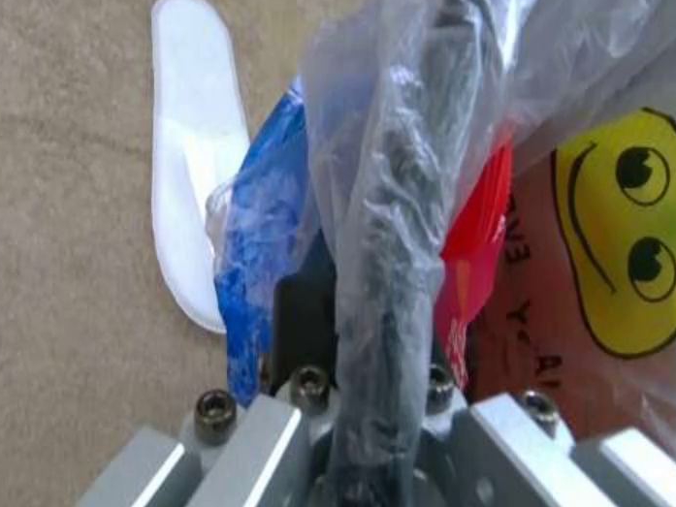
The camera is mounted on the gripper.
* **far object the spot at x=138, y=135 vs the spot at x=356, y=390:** spot at x=138, y=135
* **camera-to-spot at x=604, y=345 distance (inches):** 8.6
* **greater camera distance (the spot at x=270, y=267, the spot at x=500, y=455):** spot at x=270, y=267
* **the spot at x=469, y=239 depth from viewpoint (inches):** 5.9
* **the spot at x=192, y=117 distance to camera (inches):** 16.8
